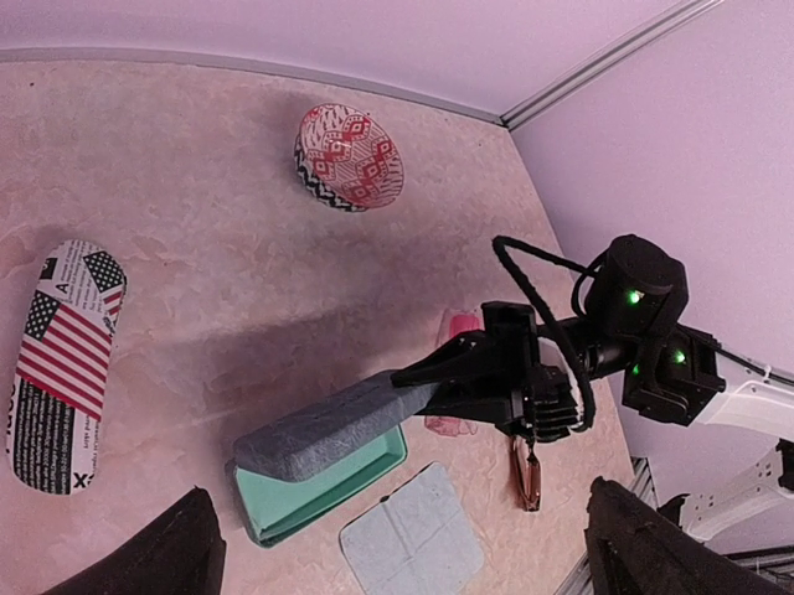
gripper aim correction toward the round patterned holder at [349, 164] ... left by 51 mm, up by 18 mm
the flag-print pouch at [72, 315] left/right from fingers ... left by 196 mm
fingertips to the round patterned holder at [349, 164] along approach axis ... 399 mm
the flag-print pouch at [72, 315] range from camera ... 213 mm
